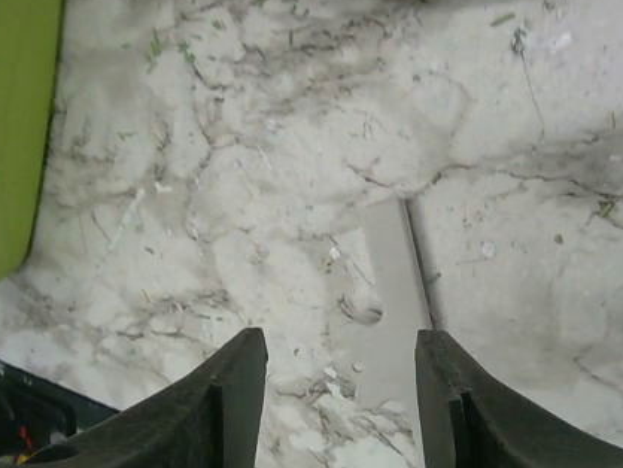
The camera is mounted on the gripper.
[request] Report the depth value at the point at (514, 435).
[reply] From where the picture was taken, the point at (514, 435) is about 3.0 inches away.
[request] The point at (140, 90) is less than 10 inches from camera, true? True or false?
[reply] false
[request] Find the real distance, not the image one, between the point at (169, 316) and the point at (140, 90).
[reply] Measured point to point, the point at (169, 316) and the point at (140, 90) are 5.6 inches apart.
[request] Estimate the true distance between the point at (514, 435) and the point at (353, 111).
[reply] Taking depth into account, the point at (514, 435) and the point at (353, 111) are 8.6 inches apart.
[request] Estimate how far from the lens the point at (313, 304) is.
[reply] The depth of the point at (313, 304) is 12.4 inches.
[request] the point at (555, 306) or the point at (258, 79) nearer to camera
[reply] For the point at (555, 306) versus the point at (258, 79), closer to the camera is the point at (555, 306).
